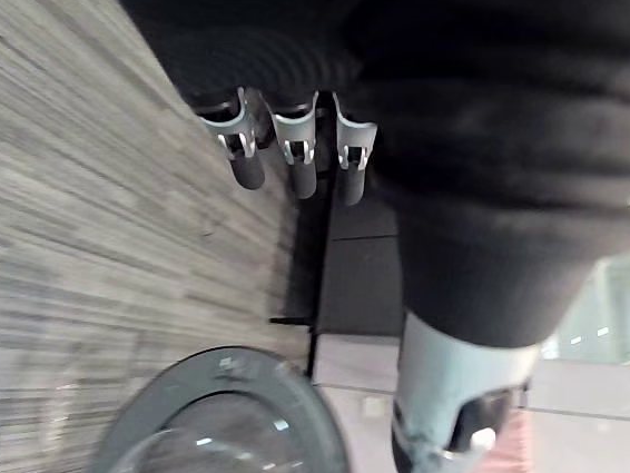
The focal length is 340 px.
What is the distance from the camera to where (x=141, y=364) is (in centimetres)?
83.1

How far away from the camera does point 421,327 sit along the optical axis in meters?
0.087

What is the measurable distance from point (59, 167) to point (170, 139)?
29.3 centimetres

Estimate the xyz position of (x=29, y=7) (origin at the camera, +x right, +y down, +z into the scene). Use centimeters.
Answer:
(-52.0, -41.8, 66.9)

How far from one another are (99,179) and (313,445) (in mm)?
696

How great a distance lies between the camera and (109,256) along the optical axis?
0.778 metres

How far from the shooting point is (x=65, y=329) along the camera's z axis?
2.264 feet

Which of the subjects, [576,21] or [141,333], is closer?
[576,21]

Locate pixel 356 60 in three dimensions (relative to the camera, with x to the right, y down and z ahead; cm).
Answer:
(0.7, -2.8, 5.6)

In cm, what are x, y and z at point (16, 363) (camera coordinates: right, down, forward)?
(-52.0, 22.3, 61.5)

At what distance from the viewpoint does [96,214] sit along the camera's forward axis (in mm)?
758

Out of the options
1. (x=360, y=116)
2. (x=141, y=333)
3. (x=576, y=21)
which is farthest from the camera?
(x=141, y=333)

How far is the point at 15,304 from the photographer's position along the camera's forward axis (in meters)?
0.623

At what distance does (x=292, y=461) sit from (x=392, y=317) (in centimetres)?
82.6

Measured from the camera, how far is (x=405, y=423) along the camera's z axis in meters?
0.118

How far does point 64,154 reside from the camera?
71.1 cm

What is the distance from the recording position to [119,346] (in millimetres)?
785

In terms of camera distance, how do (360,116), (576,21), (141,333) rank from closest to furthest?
(576,21) → (360,116) → (141,333)

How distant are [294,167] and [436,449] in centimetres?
14.6

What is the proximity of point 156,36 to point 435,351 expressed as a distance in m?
0.091

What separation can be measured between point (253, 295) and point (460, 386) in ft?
3.917

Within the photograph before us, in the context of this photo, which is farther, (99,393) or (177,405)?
(99,393)
